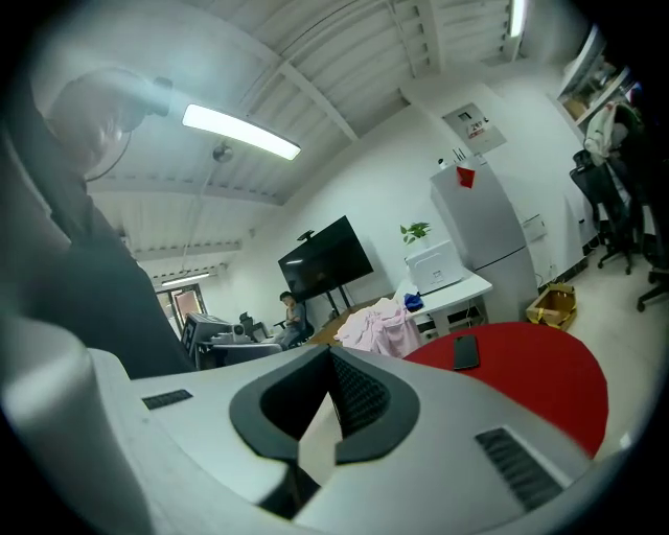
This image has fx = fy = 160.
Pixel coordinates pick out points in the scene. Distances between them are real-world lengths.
how far between the point at (239, 187) and the point at (382, 262)

2.31 m

What's the depth to the point at (333, 236)?

1.81 m

How far does the camera sit from the point at (382, 262)?

1.94 m

Tell me the distance from the viewpoint to the point at (316, 126).

1.60 m

The point at (297, 245) is how far from the camera?

2.61 m

